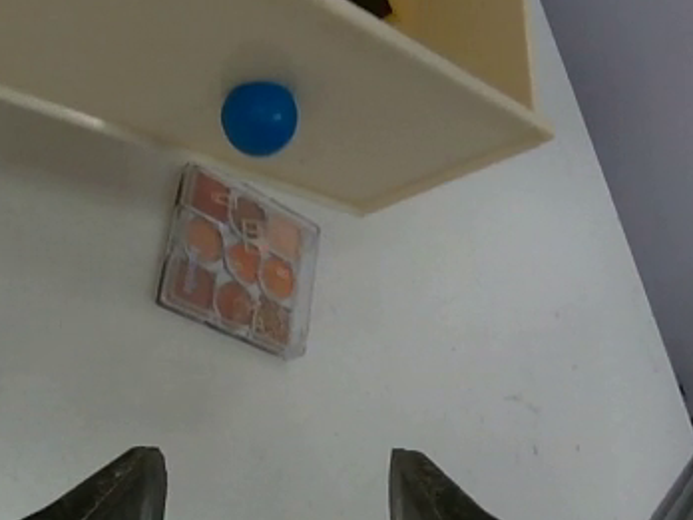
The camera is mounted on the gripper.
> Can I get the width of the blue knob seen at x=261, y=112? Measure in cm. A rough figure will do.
2 cm.
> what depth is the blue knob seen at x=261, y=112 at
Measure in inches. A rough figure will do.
8 in.
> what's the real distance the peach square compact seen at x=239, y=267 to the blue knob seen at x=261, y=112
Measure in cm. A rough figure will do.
14 cm.
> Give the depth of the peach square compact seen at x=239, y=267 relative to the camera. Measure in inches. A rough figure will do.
13 in.
